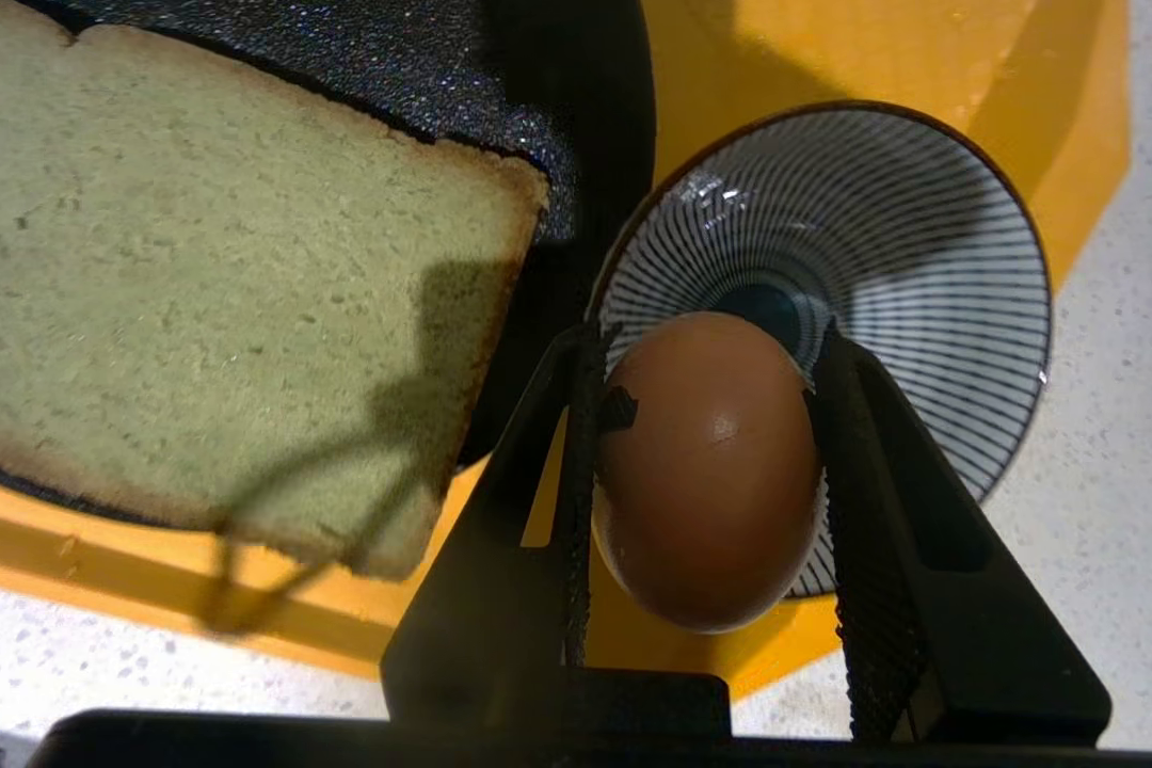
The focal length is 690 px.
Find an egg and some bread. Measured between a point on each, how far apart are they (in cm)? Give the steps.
Egg: at (710, 470), depth ≈ 10.6 cm
Bread: at (241, 259), depth ≈ 15.4 cm
Difference in the image plane ≈ 10.9 cm
Depth difference = 15.4 - 10.6 = 4.8 cm
Distance = √(difference in the image plane² + depth difference²) = √(10.9² + 4.8²) = 11.9 cm
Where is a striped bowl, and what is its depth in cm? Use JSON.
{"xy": [843, 220], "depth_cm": 17.6}
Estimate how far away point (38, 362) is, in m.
0.151
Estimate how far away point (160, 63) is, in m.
0.143
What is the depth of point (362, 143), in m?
0.156
